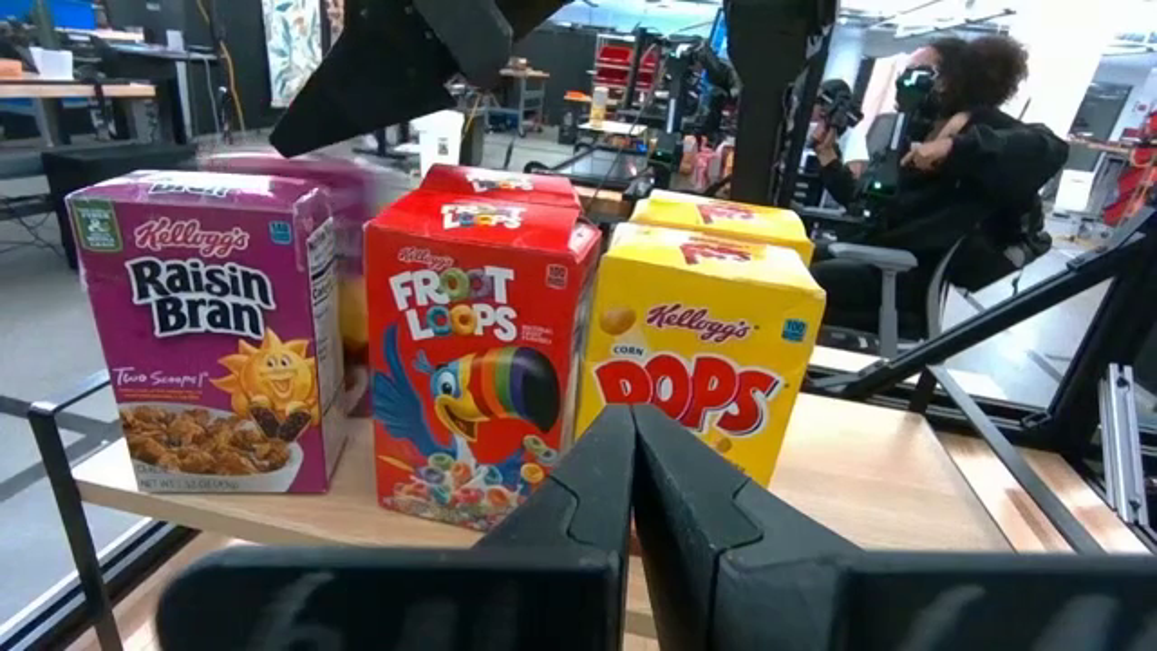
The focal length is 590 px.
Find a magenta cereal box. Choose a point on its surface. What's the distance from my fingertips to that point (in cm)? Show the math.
Where the fingertips would meet: at (636, 432), depth ≈ 11.0 cm
Magenta cereal box: at (206, 245), depth ≈ 19.9 cm
Forward = object depth - fingertip depth = 19.9 - 11.0 = 8.9 cm
Right of the fingertips ≈ -13.9 cm
Down from the fingertips ≈ -4.8 cm
Total distance = √(forward² + right² + down²) = √(8.9² + (-13.9)² + (-4.8)²) = 17.2 cm
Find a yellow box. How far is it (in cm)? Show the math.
Pixel: (709, 301)
Edge pixels: (594, 315), (802, 374)
Size in the image = √((802 - 594)² + (374 - 315)²) = 216 px
Real size ≈ 7.2 cm
Distance from the camera = focal length · real size / size in the image = 590 · 7.2 / 216 = 19.7 cm
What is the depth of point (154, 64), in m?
3.28
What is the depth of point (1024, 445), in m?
0.63
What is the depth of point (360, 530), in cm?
22.7
